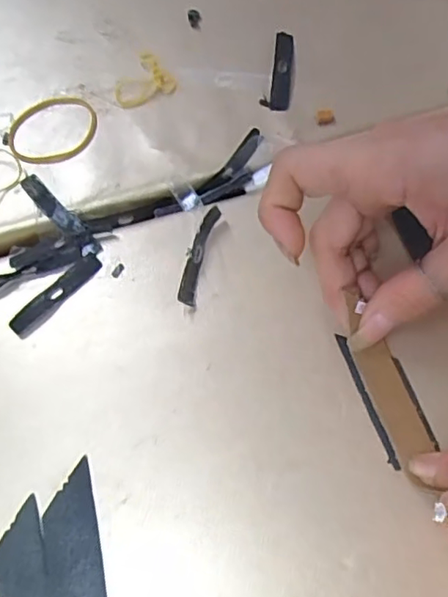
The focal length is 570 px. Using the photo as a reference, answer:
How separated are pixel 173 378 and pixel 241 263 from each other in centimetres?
6.7

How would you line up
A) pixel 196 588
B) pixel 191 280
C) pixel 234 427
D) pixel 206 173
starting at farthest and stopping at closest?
pixel 206 173
pixel 191 280
pixel 234 427
pixel 196 588

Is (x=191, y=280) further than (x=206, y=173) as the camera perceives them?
No

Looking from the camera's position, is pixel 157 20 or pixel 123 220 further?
pixel 157 20

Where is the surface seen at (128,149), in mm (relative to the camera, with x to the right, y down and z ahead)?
(-51, -79, 316)

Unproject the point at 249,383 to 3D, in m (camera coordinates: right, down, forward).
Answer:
(0.012, 0.040, 0.262)

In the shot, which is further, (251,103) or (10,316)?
(251,103)

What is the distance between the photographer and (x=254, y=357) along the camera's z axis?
26.8 cm

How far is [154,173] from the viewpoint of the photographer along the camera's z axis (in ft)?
1.020

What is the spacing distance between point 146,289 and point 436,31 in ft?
0.727

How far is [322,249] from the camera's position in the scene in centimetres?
25.2

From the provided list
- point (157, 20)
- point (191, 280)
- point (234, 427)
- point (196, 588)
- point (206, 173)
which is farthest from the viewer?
point (157, 20)

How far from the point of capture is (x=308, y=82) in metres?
0.325

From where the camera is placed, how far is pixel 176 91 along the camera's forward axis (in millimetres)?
329

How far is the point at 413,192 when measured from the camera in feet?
0.696

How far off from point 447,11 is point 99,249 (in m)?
0.239

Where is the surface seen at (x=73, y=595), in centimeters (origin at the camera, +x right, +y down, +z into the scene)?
(-6.2, 12.1, 22.8)

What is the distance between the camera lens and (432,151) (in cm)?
21.0

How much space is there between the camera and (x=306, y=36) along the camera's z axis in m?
0.344

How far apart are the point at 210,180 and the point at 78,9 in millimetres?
143

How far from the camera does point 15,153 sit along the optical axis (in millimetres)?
315

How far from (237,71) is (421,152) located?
0.157 m

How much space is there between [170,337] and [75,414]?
0.184ft
